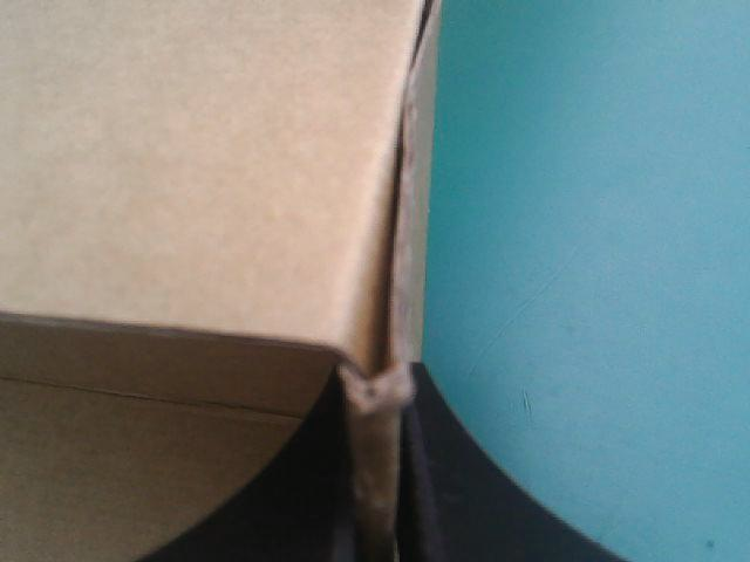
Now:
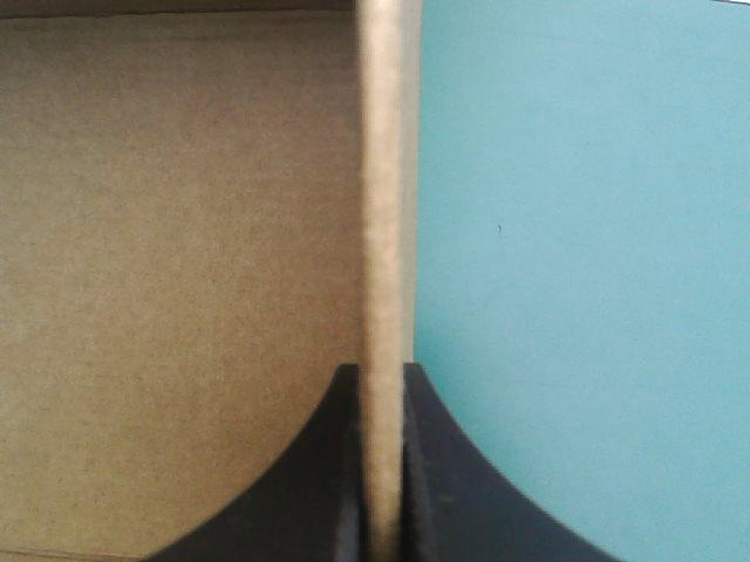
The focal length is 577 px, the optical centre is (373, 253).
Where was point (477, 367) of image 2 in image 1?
[704, 321]
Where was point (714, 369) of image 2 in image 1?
out of view
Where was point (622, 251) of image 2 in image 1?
out of view
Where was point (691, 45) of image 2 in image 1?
out of view
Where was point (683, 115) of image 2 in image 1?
out of view
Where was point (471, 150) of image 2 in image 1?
[689, 25]
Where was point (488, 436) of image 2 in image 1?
[725, 433]
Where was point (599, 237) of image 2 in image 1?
out of view
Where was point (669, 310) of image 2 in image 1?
out of view
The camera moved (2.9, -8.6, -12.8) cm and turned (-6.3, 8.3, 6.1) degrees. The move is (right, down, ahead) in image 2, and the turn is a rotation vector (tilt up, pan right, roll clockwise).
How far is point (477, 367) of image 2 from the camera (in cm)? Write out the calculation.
In image 1: (704, 321)
Lens distortion: small
With the camera's turn undone = (704, 321) rotated by (6.3, -8.3, -6.1) degrees = (602, 226)
Shift in y = 226 - 367 = -141 px
Pixels from centre = 226 - 253 = -27 px
Depth = (focal length * move down - pixels from centre * move ahead) / shift = (577 * (-8.6) - (-27) * (-12.8)) / (-141) = (-4962.2 - 345.6) / (-141) = -5307.8 / (-141) = 37.6 cm
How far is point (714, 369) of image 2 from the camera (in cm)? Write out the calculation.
In image 1: out of view, so can't triangulate
Estimated depth: about 35.8 cm
